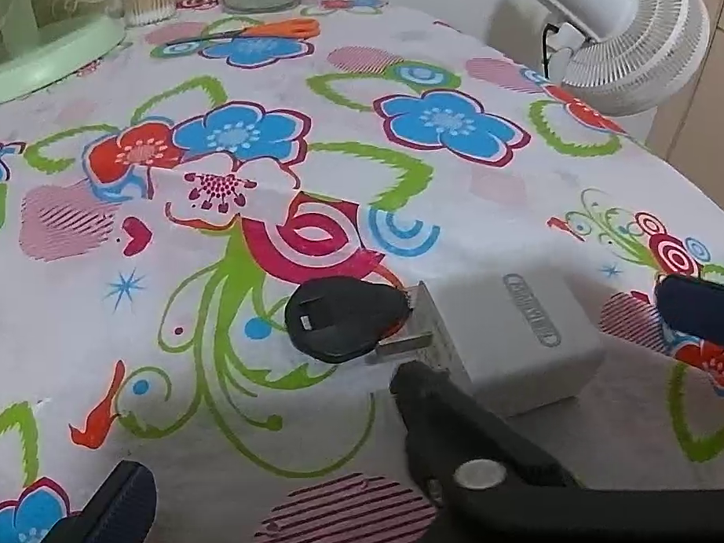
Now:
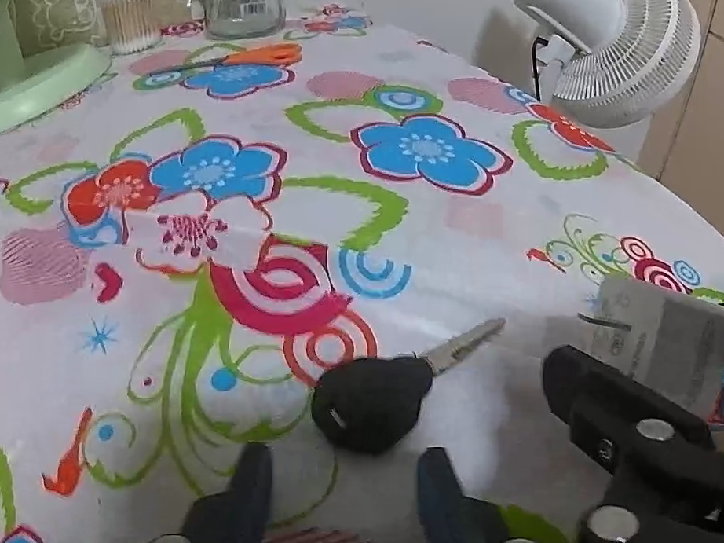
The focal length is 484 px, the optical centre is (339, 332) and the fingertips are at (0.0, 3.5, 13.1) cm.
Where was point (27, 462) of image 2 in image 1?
[53, 414]
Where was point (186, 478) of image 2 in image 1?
[222, 427]
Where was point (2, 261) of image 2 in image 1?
[22, 217]
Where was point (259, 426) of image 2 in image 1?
[294, 373]
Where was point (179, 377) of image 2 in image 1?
[211, 326]
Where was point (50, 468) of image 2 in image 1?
[78, 420]
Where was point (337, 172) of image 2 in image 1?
[361, 139]
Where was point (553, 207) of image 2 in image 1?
[571, 180]
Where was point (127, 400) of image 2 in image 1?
[158, 349]
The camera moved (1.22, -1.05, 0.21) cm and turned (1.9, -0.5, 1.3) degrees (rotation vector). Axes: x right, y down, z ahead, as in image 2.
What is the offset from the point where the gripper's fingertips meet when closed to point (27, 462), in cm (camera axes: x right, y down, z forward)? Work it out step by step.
Same point in image 1: (53, 414)
Lens distortion: too large to triangulate
Depth ~ 12.9 cm
Right of the camera ~ -10.1 cm
Down from the camera ~ 4.2 cm
Offset = (right, down, depth) - fingertips = (-10.1, 4.2, 12.9) - (0.0, 3.5, 13.1) = (-10.1, 0.7, -0.2) cm
Would the fingertips close on that exact spot? no
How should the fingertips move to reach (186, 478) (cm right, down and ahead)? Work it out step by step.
Same point in image 1: (222, 427)
Lens distortion: too large to triangulate
Depth ~ 12.9 cm
Right of the camera ~ -4.4 cm
Down from the camera ~ 4.2 cm
Offset = (right, down, depth) - fingertips = (-4.4, 4.2, 12.9) - (0.0, 3.5, 13.1) = (-4.4, 0.7, -0.2) cm
Would the fingertips close on that exact spot? maybe
